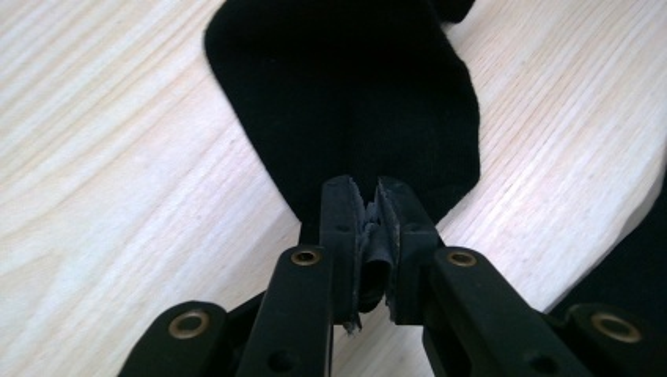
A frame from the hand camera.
> How far away from the viewer does the sock at (354, 95) sit in cm? Return JSON.
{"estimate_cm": 12.1}
> i need the depth for the spot at pixel (540, 217)
Give it in cm. Return JSON.
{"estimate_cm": 11.6}
> Does the camera see the spot at pixel (162, 25) from a shorter distance than the spot at pixel (276, 289)? Return JSON.
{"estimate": false}
> Tell me the distance between the camera and the spot at pixel (350, 99). Give it in cm. Return JSON.
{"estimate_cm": 11.9}
